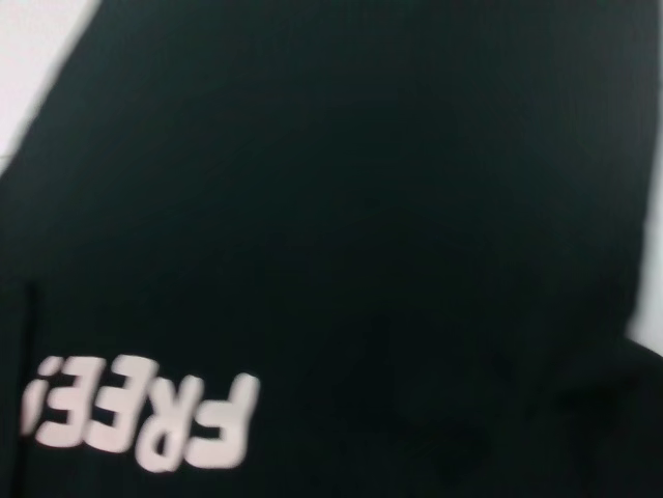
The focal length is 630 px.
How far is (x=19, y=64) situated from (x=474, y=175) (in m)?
0.560

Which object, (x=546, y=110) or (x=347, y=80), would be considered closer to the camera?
(x=546, y=110)

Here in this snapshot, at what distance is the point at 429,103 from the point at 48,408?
0.956 feet

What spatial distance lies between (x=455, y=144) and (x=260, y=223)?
0.406 feet

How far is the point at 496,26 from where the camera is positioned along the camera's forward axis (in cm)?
36.9

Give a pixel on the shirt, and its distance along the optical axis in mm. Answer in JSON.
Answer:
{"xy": [341, 187], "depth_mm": 363}

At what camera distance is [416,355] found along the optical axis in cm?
28.7

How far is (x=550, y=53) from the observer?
1.116 ft

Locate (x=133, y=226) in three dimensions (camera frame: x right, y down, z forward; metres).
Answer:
(-0.142, -0.017, 0.436)

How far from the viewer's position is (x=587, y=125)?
1.005ft

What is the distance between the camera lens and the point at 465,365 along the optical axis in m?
0.273

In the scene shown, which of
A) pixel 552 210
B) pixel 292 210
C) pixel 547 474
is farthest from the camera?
pixel 292 210

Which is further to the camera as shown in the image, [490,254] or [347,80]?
[347,80]

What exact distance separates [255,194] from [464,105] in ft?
0.452

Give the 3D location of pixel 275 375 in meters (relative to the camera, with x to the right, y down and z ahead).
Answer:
(-0.032, 0.063, 0.318)

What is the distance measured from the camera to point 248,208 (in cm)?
39.1

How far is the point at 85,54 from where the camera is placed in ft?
1.990

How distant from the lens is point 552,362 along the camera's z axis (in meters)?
0.256
